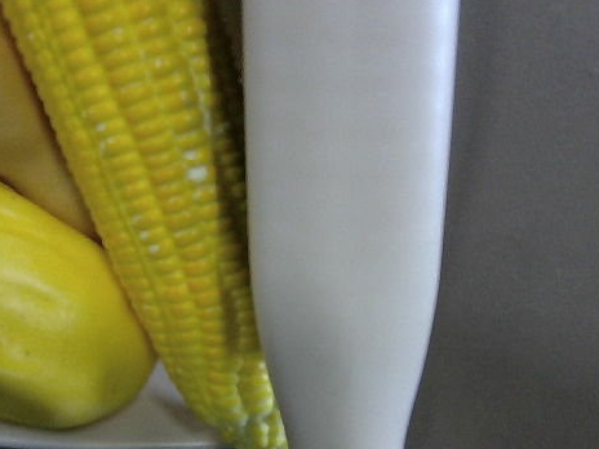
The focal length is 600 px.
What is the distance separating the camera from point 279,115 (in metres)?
0.110

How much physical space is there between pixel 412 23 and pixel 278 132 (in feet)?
0.098

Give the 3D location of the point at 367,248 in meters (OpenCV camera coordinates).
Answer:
(0.012, 0.004, 0.110)

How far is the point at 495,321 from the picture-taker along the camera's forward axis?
21.4 cm

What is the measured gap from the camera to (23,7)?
13.2 centimetres

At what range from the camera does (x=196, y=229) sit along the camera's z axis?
0.142 m

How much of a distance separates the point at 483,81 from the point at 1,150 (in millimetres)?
144

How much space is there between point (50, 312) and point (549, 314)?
0.541 feet

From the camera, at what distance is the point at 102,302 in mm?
164

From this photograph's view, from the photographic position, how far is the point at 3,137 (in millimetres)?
157

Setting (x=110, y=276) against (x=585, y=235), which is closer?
(x=110, y=276)

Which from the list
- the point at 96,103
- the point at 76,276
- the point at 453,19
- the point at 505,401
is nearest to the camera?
the point at 453,19

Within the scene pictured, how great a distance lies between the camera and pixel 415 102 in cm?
10.7

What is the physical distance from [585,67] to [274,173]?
0.129 m

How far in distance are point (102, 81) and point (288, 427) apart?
86 mm

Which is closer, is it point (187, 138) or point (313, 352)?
point (313, 352)

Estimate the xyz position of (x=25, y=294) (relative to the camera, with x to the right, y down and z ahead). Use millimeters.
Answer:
(-73, 19, 156)

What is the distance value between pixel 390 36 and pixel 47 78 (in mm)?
82

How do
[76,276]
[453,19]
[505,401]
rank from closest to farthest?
[453,19] < [76,276] < [505,401]

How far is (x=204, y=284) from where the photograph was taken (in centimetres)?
14.5

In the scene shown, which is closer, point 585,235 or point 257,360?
point 257,360

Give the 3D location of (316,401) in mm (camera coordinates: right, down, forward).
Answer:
(3, 35, 116)

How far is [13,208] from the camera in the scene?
0.163m
